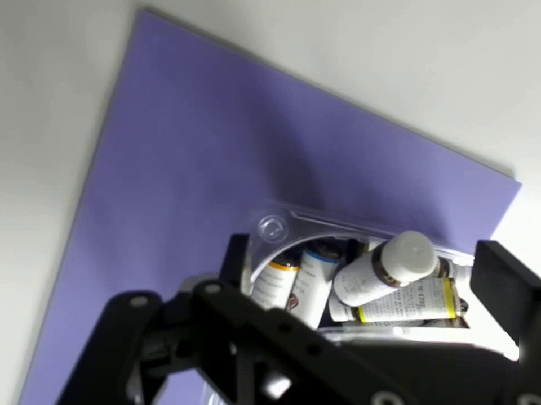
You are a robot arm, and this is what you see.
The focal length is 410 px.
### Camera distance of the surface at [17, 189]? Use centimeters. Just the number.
25.5

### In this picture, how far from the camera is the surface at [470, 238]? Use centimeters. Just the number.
28.3

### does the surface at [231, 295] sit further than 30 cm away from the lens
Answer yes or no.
no

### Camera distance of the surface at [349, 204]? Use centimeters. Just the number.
27.1

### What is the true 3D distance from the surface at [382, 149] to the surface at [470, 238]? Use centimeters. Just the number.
9.2

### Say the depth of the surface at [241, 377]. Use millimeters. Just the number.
98

